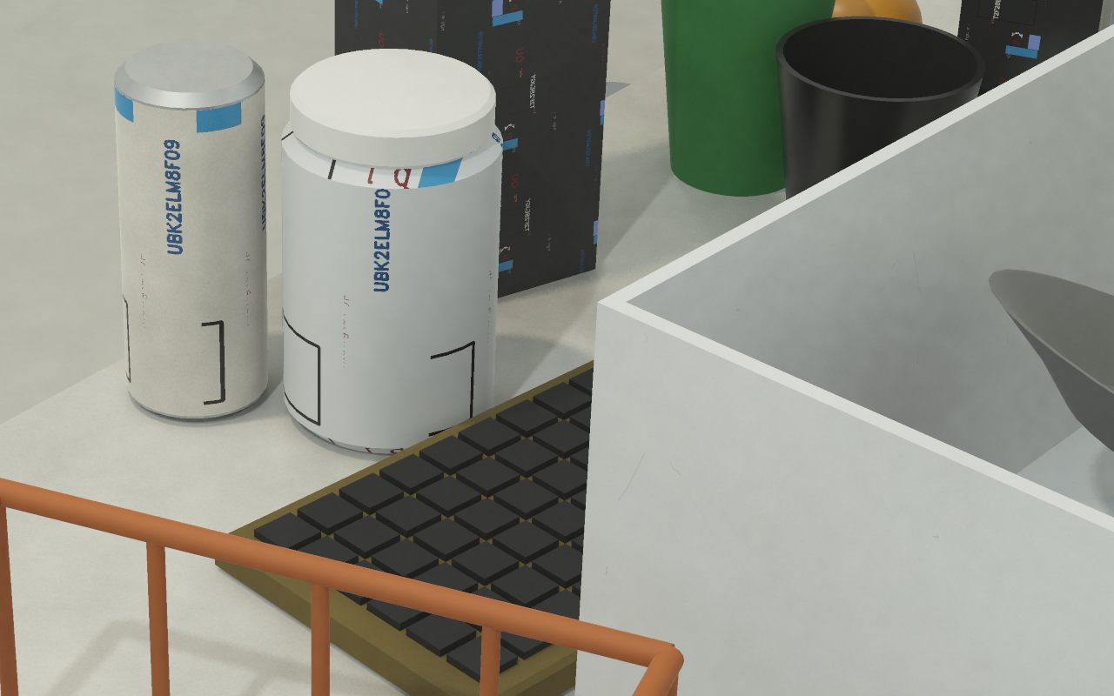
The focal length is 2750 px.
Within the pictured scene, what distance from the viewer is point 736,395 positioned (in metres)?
0.738

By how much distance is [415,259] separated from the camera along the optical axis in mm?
960

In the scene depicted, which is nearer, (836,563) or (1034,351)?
(836,563)

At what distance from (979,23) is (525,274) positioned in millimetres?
238

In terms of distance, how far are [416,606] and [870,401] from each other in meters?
0.205

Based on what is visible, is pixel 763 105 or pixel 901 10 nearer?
pixel 763 105

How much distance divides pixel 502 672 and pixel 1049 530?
9.45 inches

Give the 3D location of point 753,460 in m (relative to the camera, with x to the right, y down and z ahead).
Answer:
(0.053, 0.030, 0.743)

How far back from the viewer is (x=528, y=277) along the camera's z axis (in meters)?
1.115

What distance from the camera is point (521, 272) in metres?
1.112

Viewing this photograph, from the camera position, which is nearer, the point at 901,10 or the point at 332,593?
the point at 332,593

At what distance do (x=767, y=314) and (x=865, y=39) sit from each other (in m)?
0.363

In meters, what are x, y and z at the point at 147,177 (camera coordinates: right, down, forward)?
(-0.144, -0.060, 0.968)

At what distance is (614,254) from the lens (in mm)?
1149

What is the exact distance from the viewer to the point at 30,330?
2288 millimetres

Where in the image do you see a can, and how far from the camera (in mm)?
(192,228), 974 mm

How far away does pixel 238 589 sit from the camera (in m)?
0.927

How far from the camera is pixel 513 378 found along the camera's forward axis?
1.057m
